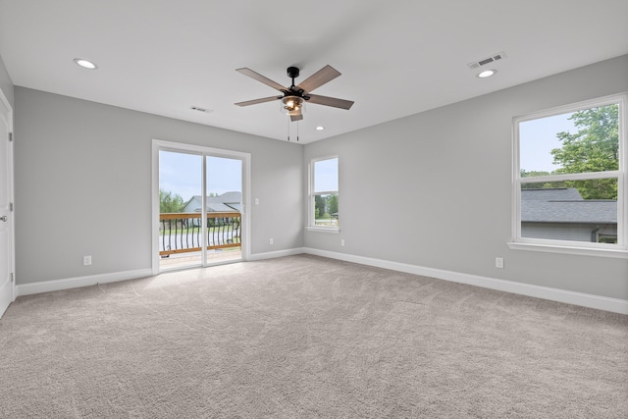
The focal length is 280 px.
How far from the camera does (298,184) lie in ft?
20.6

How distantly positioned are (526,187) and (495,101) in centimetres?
114

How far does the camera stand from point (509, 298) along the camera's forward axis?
3.22 meters

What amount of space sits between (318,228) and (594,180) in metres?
4.24

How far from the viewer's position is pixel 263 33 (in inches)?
92.9

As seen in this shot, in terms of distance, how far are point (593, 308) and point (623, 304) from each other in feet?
0.74

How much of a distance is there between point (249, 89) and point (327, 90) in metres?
0.94

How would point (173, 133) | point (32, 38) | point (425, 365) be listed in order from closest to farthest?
point (425, 365)
point (32, 38)
point (173, 133)

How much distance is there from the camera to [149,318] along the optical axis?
271cm

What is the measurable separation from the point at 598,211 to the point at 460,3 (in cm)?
261

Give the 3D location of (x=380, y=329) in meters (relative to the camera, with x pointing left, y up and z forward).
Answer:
(-0.58, -1.04, 2.46)

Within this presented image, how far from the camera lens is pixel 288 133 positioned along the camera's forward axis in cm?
549

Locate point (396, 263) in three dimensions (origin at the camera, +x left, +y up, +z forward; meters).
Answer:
(-1.36, -0.89, 4.63)

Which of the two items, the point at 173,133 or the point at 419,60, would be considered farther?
the point at 173,133

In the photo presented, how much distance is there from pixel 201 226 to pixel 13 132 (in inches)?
101

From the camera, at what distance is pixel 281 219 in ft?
19.6

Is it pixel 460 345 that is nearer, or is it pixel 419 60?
pixel 460 345

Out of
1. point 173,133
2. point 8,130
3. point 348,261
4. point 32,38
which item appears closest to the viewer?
point 32,38

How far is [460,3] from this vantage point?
6.66 ft

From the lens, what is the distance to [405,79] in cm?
321

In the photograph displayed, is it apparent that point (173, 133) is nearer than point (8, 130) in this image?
No

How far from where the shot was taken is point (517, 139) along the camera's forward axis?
344 centimetres

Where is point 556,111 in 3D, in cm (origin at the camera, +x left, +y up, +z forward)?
(-272, 110, 316)
